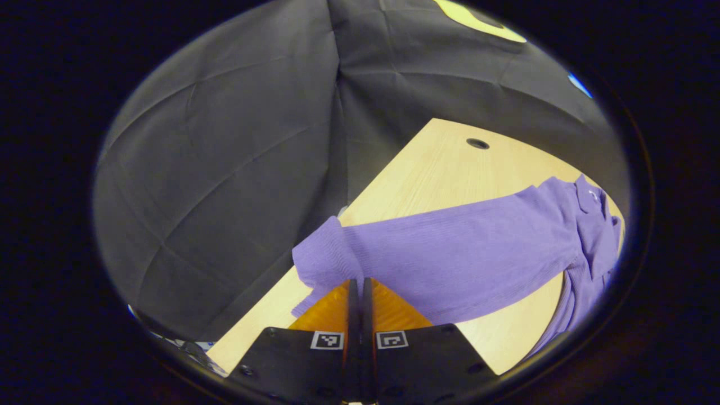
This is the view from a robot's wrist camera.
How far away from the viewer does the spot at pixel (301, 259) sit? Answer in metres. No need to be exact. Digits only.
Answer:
0.17
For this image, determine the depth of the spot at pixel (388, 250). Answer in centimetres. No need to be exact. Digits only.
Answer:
18
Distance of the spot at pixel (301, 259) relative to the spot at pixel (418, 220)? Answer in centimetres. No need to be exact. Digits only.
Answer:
14
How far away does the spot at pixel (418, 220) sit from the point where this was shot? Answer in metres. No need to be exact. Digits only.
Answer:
0.20
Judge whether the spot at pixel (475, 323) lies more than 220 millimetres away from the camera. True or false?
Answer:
false
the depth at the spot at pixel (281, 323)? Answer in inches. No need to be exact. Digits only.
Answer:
5
